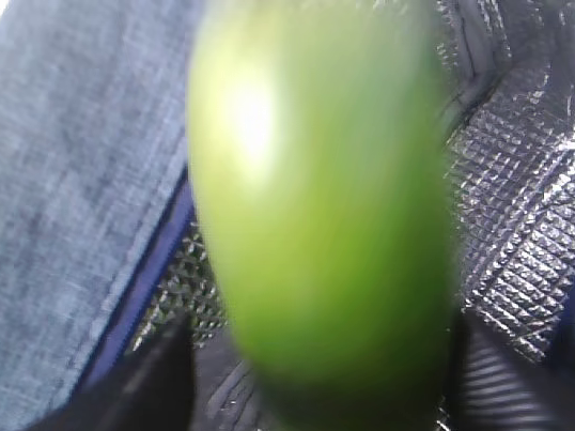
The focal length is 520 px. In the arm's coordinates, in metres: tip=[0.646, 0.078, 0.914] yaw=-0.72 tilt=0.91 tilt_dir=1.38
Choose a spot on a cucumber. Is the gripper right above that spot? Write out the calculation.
Cucumber: pixel (323, 235)
Where the gripper would land: (319, 347)
Offset right in the picture ≈ 0.025 m
Offset up in the picture ≈ 0.013 m
Picture right, in the arm's axes = (cos(yaw), sin(yaw)) = (cos(-0.72), sin(-0.72)) = (0.752, -0.659)
Picture up, in the arm's axes = (-sin(yaw), cos(yaw)) = (0.659, 0.752)
Move = offset right · picture right + offset up · picture up = 0.025 · (0.752, -0.659) + 0.013 · (0.659, 0.752) = (0.027, -0.007) m
New position = tip + move = (0.646, 0.078) + (0.027, -0.007) = (0.673, 0.071) m
Length of the move = √(0.027² + (-0.007)²) = 0.028 m
Lined up (within 0.02 m)? 0.028 ≥ 0.02, so no
